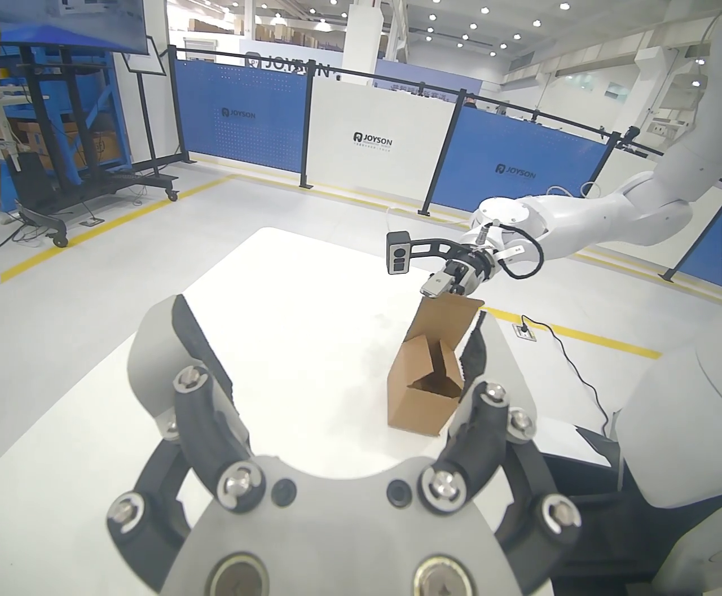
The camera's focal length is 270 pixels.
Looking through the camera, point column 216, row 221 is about 209.2 centimetres away.
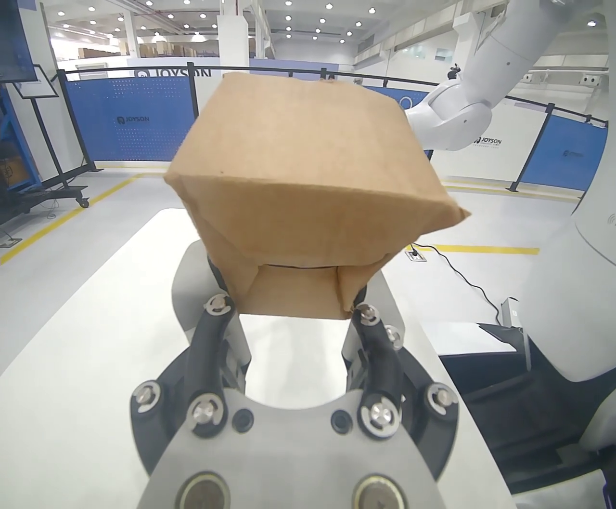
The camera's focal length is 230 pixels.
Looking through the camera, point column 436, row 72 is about 353.7 centimetres away.
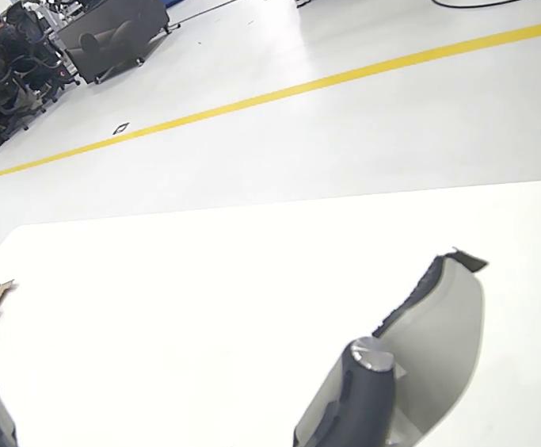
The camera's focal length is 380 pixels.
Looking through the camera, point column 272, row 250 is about 44.9 centimetres away.
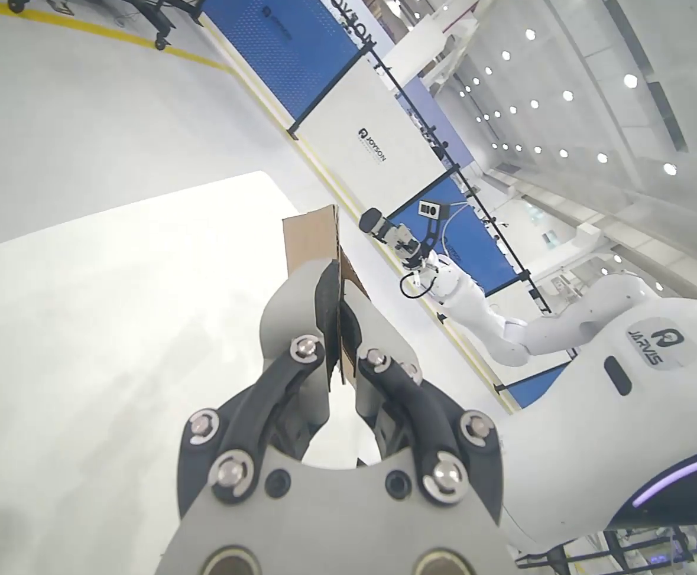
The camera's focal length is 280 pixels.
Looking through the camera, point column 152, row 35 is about 189.8 centimetres away.
